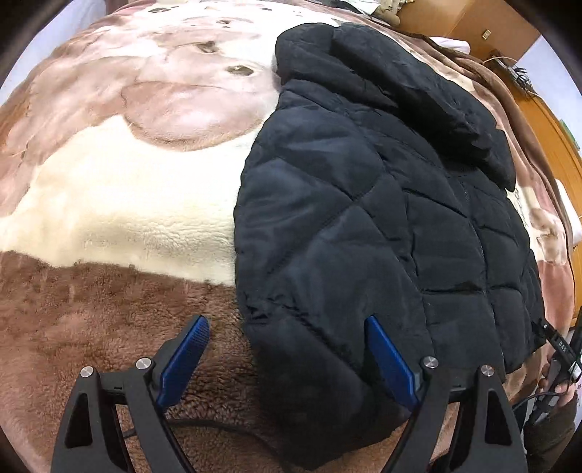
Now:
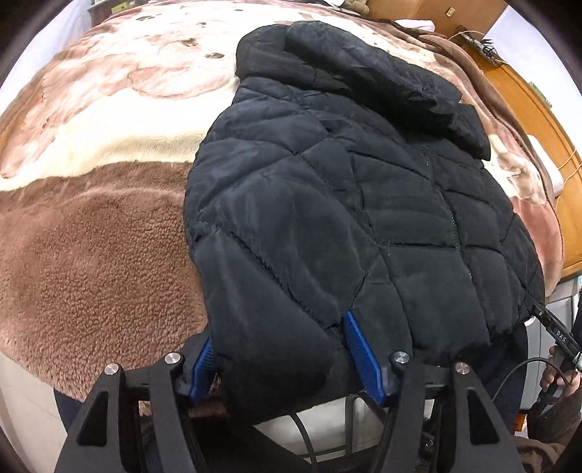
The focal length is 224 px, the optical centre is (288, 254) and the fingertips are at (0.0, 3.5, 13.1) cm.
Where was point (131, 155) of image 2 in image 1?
[123, 255]
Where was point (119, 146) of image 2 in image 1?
[105, 235]
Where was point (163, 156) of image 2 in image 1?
[171, 265]
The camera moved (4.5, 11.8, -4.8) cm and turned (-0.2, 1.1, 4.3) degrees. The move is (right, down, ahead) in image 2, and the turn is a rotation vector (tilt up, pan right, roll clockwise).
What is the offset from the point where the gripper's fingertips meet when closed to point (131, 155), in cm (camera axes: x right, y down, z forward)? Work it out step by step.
Same point in image 1: (123, 255)
Lens distortion: too large to triangulate
Depth by eye ≈ 18.2 cm
Right of the camera ≈ -17.3 cm
Down from the camera ≈ -10.8 cm
From the fingertips = (right, down, depth) − fingertips = (-17.3, -10.8, 18.2) − (0.0, 3.5, 13.1) = (-17.3, -14.3, 5.1) cm
Between the fingers? no
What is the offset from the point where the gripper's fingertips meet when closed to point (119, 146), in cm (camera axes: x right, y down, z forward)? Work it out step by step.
Same point in image 1: (105, 235)
Lens distortion: too large to triangulate
Depth by eye ≈ 17.7 cm
Right of the camera ≈ -19.2 cm
Down from the camera ≈ -12.2 cm
From the fingertips = (right, down, depth) − fingertips = (-19.2, -12.2, 17.7) − (0.0, 3.5, 13.1) = (-19.2, -15.7, 4.6) cm
Between the fingers? no
